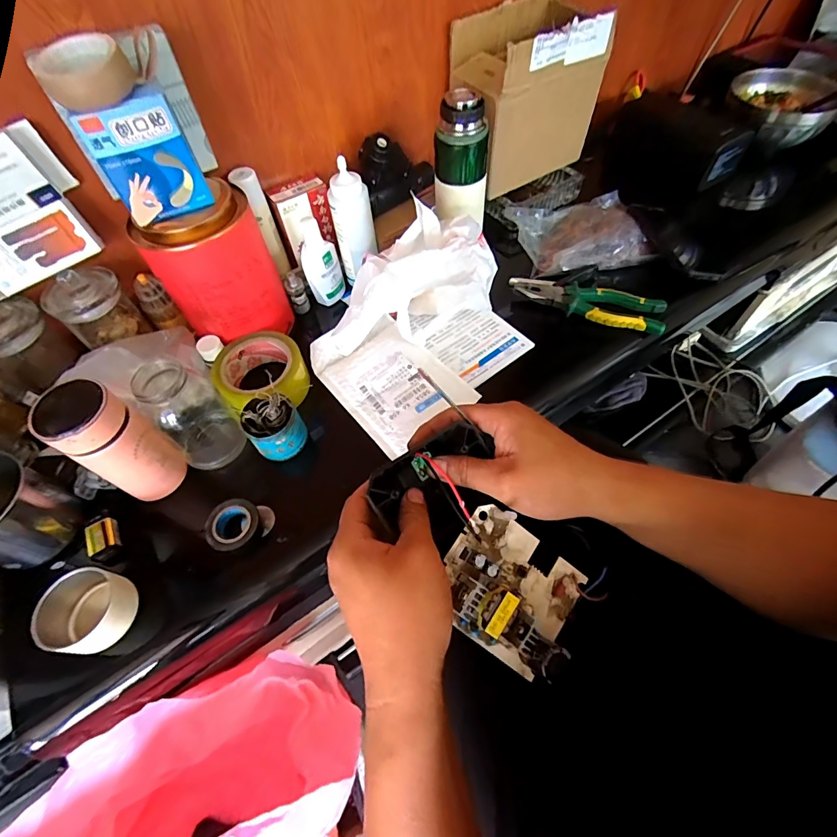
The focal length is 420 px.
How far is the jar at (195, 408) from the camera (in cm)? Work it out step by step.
Opposite edges: (145, 362), (231, 463)
True span: about 13.7 cm
Span in pixels = sqrt((231 - 145)^2 + (463 - 362)^2) = 133 px
Depth = focal length * true span / span in pixels = 420 * 13.7 / 133 = 43.3 cm
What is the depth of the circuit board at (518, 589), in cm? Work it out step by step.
Opposite edges: (444, 561), (568, 652)
True span: about 10.5 cm
Span in pixels = sqrt((568 - 444)^2 + (652 - 561)^2) = 154 px
Depth = focal length * true span / span in pixels = 420 * 10.5 / 154 = 28.6 cm
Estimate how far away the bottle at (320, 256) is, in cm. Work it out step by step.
Opposite edges: (305, 218), (332, 305)
True span: about 12.4 cm
Span in pixels = sqrt((332 - 305)^2 + (305 - 218)^2) = 91 px
Depth = focal length * true span / span in pixels = 420 * 12.4 / 91 = 57.2 cm
